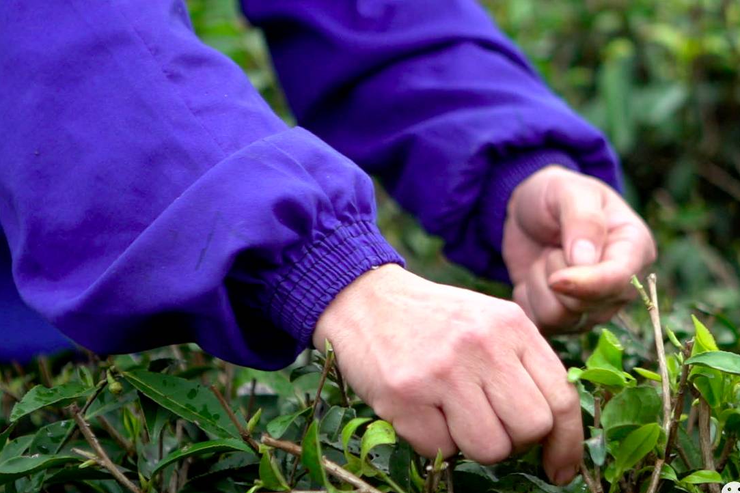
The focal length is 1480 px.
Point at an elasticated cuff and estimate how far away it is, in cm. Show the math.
Location: (326, 275)
Opposite edges: (275, 323), (377, 229)
Span in the image = sqrt((377 - 275)^2 + (323 - 229)^2) = 139 px
Actual span: about 7.8 cm
Depth = focal length * actual span / span in the image = 1480 * 7.8 / 139 = 83.1 cm
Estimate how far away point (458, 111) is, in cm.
119.1
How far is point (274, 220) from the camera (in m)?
0.80
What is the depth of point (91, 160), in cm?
83.9
